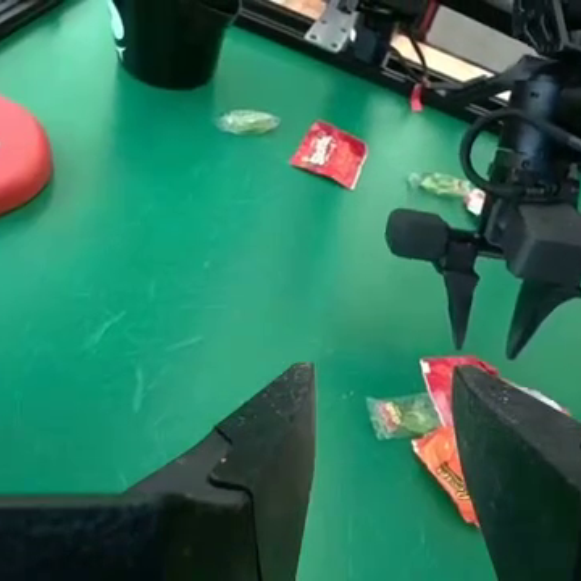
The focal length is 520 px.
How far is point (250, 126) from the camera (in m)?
0.574
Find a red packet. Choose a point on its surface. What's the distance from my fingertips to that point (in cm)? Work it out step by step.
Where the fingertips would meet: at (387, 386), depth ~ 11.0 cm
Red packet: at (331, 152), depth ~ 58.9 cm
Ahead = object depth - fingertip depth = 58.9 - 11.0 = 47.9 cm
Right of the fingertips ~ -1.8 cm
Down from the fingertips ~ -18.0 cm
Distance = sqrt(ahead**2 + right**2 + down**2) = sqrt(47.9**2 + (-1.8)**2 + (-18.0)**2) = 51.2 cm
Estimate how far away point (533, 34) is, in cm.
33.0
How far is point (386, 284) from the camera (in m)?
0.501
